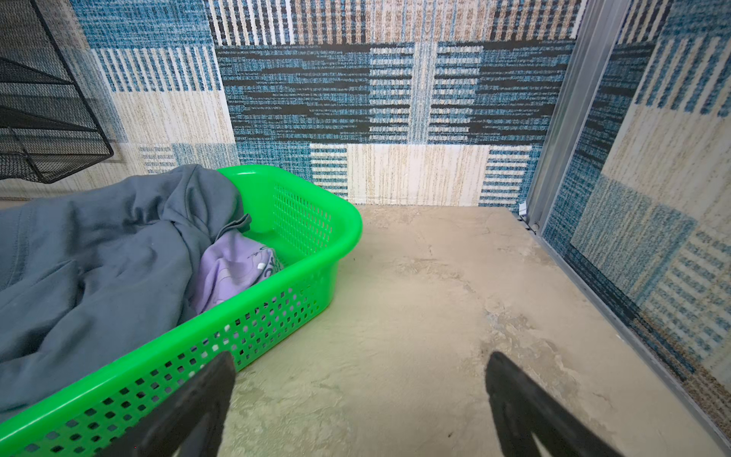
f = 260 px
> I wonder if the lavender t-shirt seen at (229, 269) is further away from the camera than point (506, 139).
no
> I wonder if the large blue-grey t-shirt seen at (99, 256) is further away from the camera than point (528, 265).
no
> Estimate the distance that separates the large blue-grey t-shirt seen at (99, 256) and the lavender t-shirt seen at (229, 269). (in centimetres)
It comes to 14.5cm.
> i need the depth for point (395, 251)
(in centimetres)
Roughly 36.6cm.
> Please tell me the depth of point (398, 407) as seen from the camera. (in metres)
Somewhere near 0.203m.
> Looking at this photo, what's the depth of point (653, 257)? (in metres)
I'd estimate 0.287m.
